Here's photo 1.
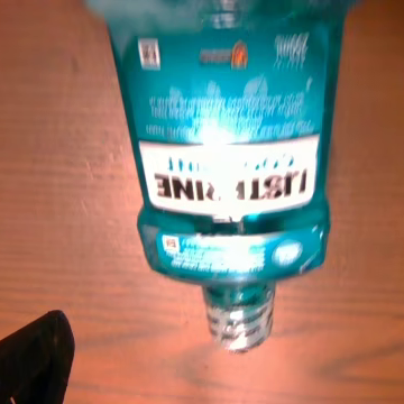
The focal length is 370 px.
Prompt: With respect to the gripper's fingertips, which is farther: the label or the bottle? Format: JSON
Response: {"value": "bottle"}

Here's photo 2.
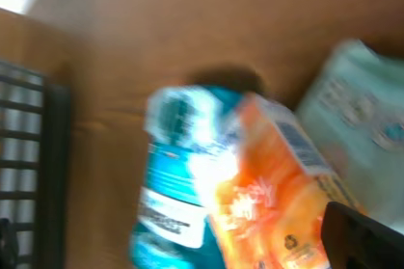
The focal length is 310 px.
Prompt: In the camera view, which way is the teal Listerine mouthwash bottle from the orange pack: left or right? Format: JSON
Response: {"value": "left"}

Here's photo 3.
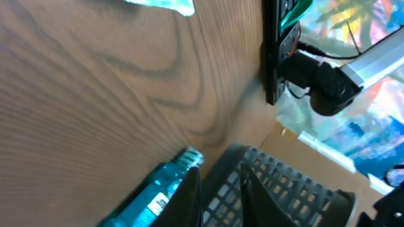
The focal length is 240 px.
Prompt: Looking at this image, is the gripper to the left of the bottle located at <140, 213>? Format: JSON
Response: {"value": false}

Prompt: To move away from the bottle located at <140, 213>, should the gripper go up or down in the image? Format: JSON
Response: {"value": "up"}

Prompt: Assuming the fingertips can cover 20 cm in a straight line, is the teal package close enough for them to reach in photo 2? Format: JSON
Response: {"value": true}

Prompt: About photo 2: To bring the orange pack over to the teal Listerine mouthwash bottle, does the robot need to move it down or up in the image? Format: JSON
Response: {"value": "down"}

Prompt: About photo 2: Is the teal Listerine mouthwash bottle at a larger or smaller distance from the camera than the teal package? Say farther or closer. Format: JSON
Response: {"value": "farther"}

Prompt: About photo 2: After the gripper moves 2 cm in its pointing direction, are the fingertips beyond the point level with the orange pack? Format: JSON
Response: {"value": false}

